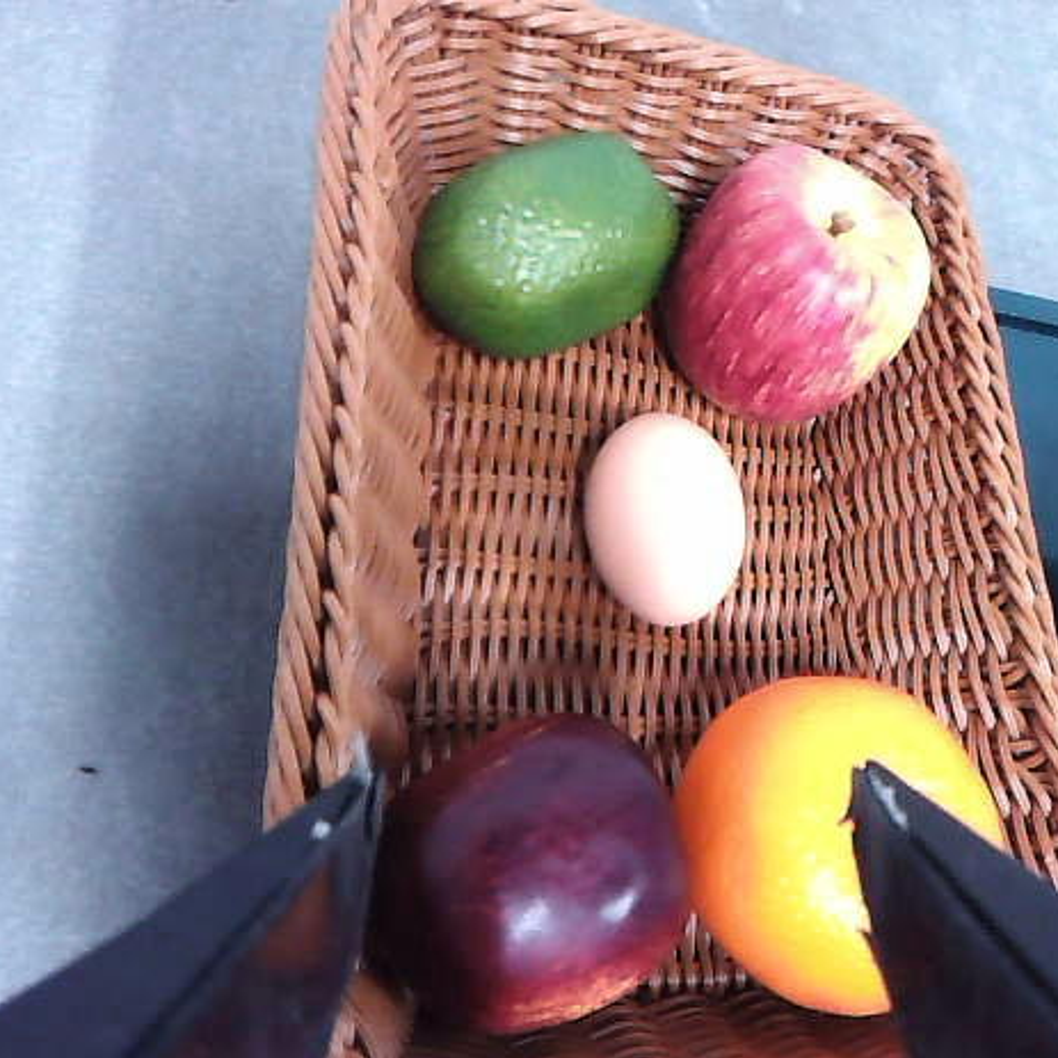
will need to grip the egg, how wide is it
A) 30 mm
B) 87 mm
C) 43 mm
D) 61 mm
C
